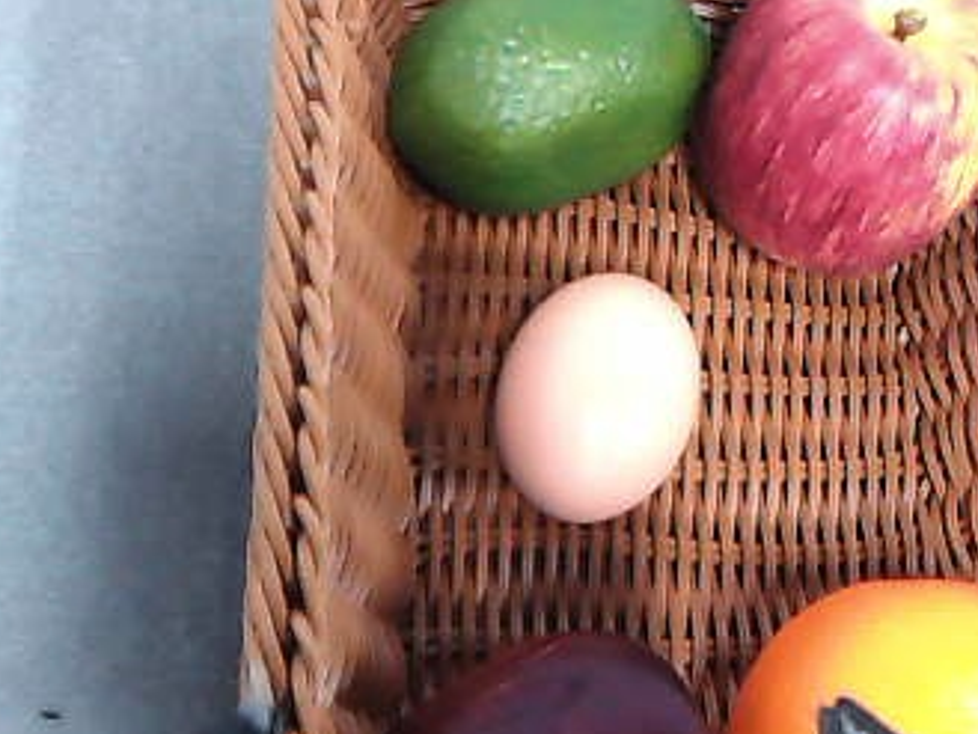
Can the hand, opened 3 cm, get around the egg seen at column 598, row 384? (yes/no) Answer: no
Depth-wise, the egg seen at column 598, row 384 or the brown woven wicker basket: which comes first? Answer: egg
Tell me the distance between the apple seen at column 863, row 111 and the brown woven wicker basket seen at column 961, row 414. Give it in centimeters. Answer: 8.3
